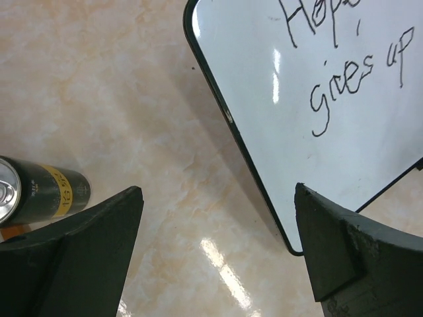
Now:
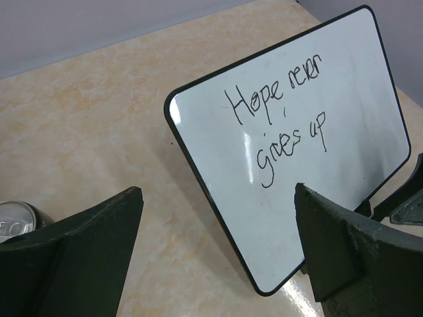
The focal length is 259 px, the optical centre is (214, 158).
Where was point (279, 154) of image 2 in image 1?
[341, 92]
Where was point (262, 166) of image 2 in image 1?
[316, 108]
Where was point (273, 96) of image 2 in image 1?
[346, 2]
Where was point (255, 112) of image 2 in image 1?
[317, 28]
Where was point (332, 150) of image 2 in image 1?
[409, 86]
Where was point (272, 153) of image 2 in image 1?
[331, 90]
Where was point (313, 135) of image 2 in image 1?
[390, 64]
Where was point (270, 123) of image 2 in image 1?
[335, 46]
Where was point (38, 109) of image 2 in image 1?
[21, 18]
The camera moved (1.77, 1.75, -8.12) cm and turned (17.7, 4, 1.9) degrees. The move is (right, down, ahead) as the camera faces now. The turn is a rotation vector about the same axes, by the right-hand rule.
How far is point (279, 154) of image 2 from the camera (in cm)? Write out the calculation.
In image 1: (341, 92)
Lens distortion: small
With the camera's turn undone = (341, 92) rotated by (-17.7, -4, -1.9) degrees = (315, 171)
Shift in x = 315 − 279 = 36 px
Pixels from centre = 315 − 214 = 101 px
Depth = (focal length × move right − pixels from centre × move ahead) ÷ shift = (259 × 1.77 − 101 × (-8.12)) ÷ 36 = (458.43 − (-820.12)) ÷ 36 = 1278.55 ÷ 36 = 35.5 cm
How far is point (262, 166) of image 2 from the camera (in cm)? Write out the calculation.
In image 1: (316, 108)
Lens distortion: small
With the camera's turn undone = (316, 108) rotated by (-17.7, -4, -1.9) degrees = (294, 186)
Shift in x = 294 − 262 = 32 px
Pixels from centre = 294 − 214 = 80 px
Depth = (focal length × move right − pixels from centre × move ahead) ÷ shift = (259 × 1.77 − 80 × (-8.12)) ÷ 32 = (458.43 − (-649.6)) ÷ 32 = 1108.03 ÷ 32 = 34.6 cm
